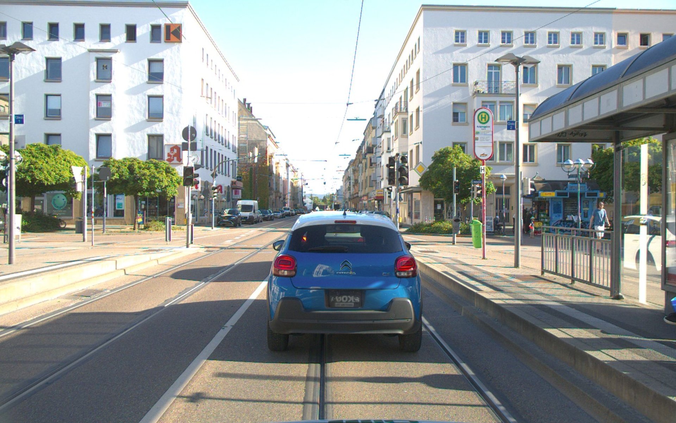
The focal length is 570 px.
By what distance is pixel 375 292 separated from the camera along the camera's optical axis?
569 cm

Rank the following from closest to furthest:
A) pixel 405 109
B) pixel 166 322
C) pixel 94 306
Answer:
pixel 166 322 → pixel 94 306 → pixel 405 109

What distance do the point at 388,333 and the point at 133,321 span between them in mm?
3644

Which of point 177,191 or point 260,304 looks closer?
point 260,304

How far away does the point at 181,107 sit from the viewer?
157 ft

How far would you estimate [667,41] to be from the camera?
5.57 meters

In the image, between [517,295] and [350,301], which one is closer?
[350,301]

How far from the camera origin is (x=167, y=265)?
1556 centimetres

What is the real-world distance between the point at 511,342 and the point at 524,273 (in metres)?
5.39

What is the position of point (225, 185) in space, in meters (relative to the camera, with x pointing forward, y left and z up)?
(59.76, 12.43, 2.25)

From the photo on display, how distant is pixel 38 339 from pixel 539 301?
6.25 metres

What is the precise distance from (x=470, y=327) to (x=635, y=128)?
3170 mm

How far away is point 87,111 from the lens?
47572 millimetres

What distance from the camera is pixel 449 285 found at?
10496mm

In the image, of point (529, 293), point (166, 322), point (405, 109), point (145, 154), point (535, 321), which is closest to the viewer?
point (535, 321)

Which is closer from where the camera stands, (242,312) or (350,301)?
(350,301)

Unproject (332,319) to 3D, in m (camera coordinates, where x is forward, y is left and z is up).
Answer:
(5.72, 0.11, -1.07)

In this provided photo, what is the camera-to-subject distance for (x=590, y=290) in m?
9.03

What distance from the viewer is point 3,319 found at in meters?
7.86

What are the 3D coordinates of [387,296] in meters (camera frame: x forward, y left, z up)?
(5.79, -0.45, -0.86)

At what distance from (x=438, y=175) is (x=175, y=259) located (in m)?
24.7

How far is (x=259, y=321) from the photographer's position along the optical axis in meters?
7.76

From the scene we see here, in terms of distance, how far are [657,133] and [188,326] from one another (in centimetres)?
665
